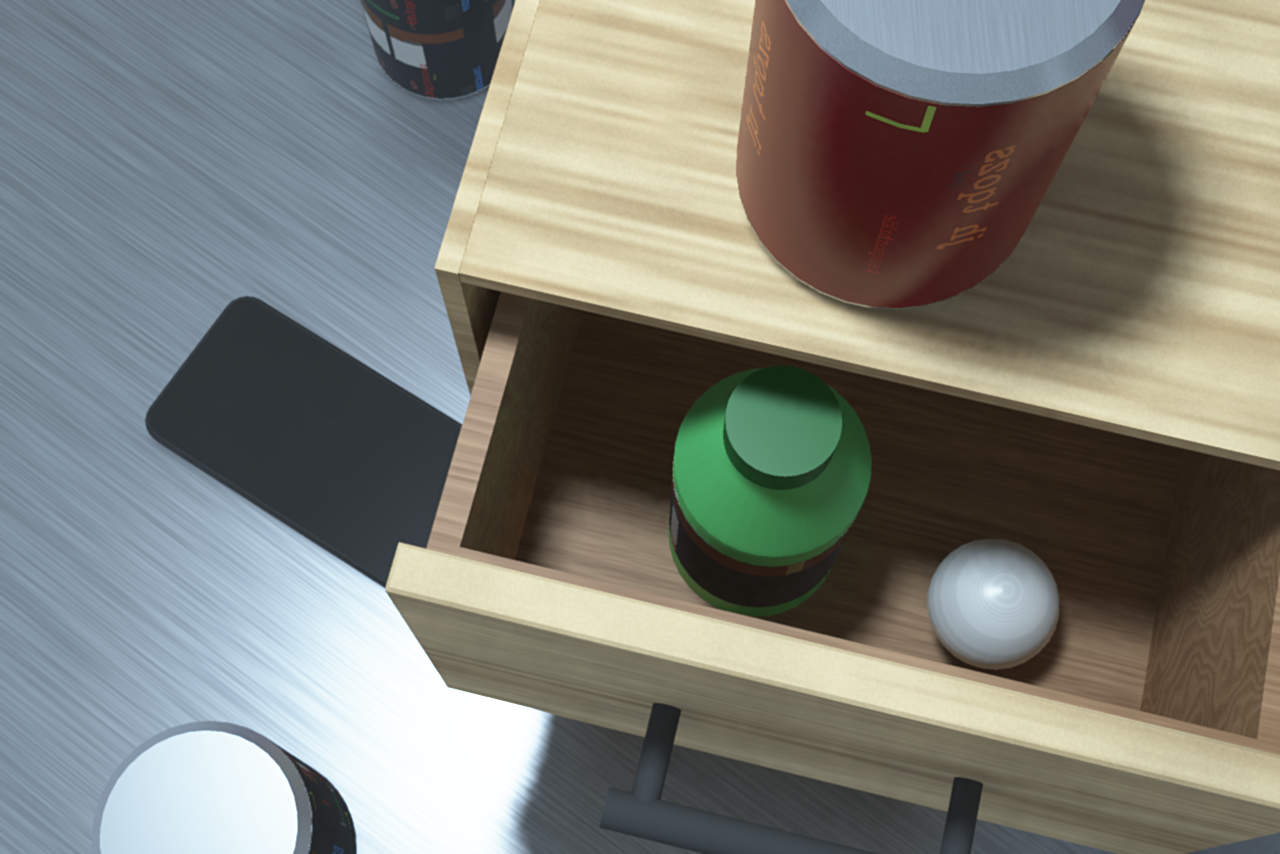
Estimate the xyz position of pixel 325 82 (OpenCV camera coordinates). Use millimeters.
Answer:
(-144, -157, 788)

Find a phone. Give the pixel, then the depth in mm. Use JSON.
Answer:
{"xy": [308, 435], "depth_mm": 728}

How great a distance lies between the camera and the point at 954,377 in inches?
16.24

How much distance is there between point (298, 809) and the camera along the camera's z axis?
58.2 centimetres

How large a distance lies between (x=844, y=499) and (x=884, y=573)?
0.093m

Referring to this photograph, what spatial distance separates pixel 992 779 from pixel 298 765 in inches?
10.33

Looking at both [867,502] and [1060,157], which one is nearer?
[1060,157]

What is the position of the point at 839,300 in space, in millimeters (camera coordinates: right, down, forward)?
(48, -31, 418)

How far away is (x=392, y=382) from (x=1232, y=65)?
0.400 meters

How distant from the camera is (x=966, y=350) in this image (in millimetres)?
415

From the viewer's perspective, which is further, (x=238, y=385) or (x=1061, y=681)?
(x=238, y=385)

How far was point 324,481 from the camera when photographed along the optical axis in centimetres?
72.2

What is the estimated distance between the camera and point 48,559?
0.720m

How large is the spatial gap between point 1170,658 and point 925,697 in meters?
0.153

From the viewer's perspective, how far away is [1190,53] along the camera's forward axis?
0.439 meters

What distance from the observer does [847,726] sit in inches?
16.84

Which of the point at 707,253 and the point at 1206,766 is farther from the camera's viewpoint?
the point at 707,253

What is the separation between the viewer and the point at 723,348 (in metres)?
0.576

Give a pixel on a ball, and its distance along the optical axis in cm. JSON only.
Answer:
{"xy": [993, 603], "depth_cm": 51.0}
